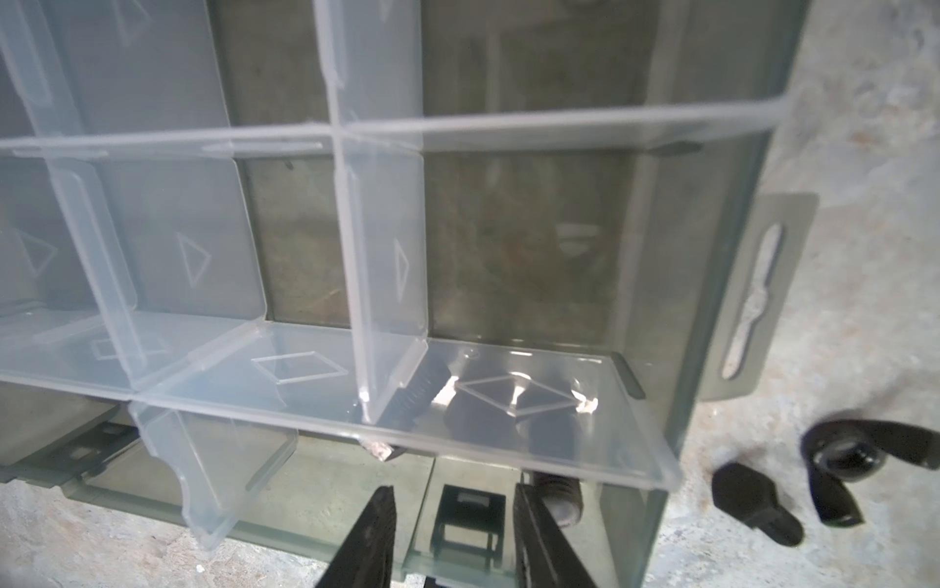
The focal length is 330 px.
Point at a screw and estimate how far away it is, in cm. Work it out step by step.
Pixel: (753, 501)
Endpoints: (746, 525), (773, 481)
Size in the image = √((773 − 746)² + (525 − 481)²) = 52 px
Physical size ≈ 1.9 cm
Distance = focal length × physical size / size in the image = 330 × 1.9 / 52 = 12.1 cm
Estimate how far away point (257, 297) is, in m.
0.147
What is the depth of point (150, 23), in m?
0.110
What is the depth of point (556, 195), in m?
0.108
